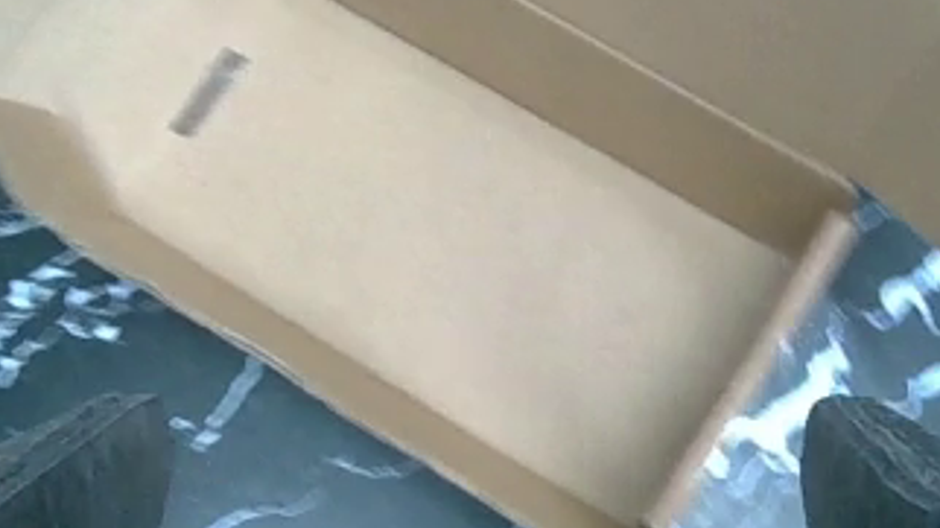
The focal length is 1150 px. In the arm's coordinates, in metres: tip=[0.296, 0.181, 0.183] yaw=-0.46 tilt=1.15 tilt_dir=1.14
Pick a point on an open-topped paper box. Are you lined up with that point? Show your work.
Open-topped paper box: at (480, 208)
Spot straight below the gripper: (521, 508)
Gap right in the picture ≈ -0.013 m
Gap up in the picture ≈ 0.087 m
Picture right, in the arm's axes = (cos(yaw), sin(yaw)) = (cos(-0.46), sin(-0.46)) = (0.896, -0.444)
Picture up, in the arm's axes = (-sin(yaw), cos(yaw)) = (0.444, 0.896)
Move = gap right × picture right + gap up × picture up = -0.013 × (0.896, -0.444) + 0.087 × (0.444, 0.896) = (0.027, 0.084) m
New position = tip + move = (0.296, 0.181) + (0.027, 0.084) = (0.323, 0.265) m
Length of the move = √(0.027² + 0.084²) = 0.088 m
Lined up (within 0.02 m)? 0.088 ≥ 0.02, so no
